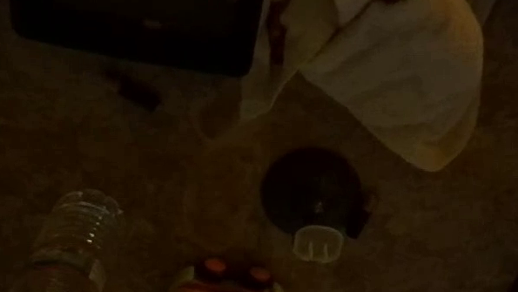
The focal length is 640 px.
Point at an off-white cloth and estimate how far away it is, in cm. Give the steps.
Position in the image: (370, 27)
Opposite edges: (264, 7), (482, 67)
Apparent span = √((482 - 264)² + (67 - 7)²) = 226 px
Physical span ≈ 17.5 cm
Depth = focal length · physical span / apparent span = 640 · 17.5 / 226 = 49.6 cm
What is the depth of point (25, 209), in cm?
58.9
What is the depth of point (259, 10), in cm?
47.8
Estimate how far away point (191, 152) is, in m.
0.573
